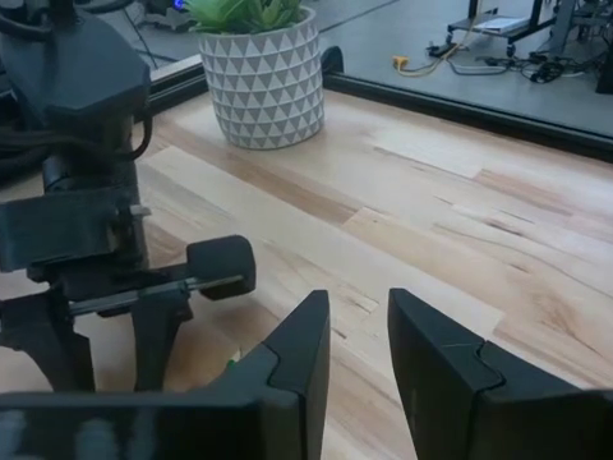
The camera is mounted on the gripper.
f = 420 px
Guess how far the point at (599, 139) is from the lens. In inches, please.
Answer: 15.4 inches.
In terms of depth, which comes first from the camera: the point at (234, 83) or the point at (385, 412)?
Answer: The point at (385, 412) is nearer.
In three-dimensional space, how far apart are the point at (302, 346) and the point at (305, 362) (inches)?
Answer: Best guess: 0.2 inches.
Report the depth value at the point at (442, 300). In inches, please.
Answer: Its depth is about 11.3 inches.
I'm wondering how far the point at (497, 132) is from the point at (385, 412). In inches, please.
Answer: 13.8 inches or so.
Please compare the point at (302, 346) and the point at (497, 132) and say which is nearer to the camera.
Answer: The point at (302, 346) is the nearer one.
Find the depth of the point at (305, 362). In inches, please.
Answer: Around 2.7 inches.
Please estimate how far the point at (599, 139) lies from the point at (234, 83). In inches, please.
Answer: The distance is about 14.5 inches.
